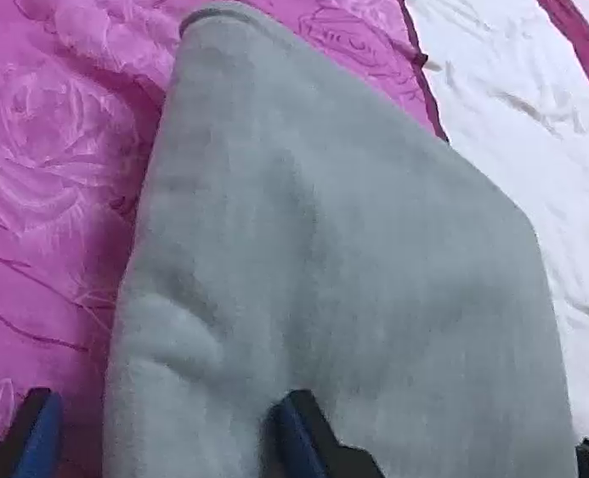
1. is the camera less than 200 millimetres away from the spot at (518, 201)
nope
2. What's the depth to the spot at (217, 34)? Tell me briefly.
The depth of the spot at (217, 34) is 144 millimetres.
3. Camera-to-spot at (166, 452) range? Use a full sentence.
The photo places the spot at (166, 452) at a depth of 85 millimetres.
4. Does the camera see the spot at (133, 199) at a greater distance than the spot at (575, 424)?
nope
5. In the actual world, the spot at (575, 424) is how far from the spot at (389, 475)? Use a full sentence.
Taking depth into account, the spot at (575, 424) and the spot at (389, 475) are 150 millimetres apart.
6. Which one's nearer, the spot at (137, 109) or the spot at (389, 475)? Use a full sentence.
Between the spot at (389, 475) and the spot at (137, 109), the nearer to the camera turns out to be the spot at (389, 475).
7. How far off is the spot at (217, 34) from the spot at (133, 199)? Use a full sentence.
The distance separating the spot at (133, 199) and the spot at (217, 34) is roughly 60 millimetres.
